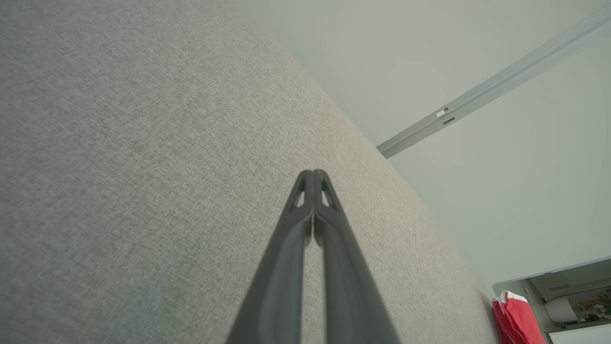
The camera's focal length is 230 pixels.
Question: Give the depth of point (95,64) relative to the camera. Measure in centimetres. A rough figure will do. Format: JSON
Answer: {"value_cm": 15}

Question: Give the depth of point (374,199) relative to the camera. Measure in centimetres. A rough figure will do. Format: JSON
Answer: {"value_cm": 32}

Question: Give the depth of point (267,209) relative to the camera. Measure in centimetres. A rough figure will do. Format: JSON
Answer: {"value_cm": 19}

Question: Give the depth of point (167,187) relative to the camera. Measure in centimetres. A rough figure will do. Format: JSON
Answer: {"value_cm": 15}

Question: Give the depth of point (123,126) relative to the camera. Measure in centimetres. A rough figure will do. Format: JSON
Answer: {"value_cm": 14}

